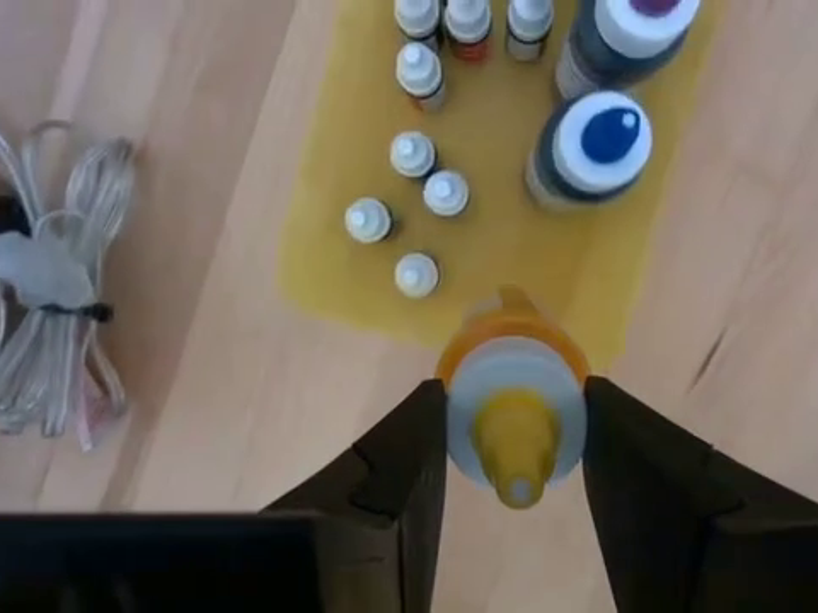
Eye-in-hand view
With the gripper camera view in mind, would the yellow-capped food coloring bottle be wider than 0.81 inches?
yes
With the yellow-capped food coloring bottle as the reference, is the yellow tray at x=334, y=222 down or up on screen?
up
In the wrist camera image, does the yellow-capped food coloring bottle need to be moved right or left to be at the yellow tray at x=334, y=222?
left
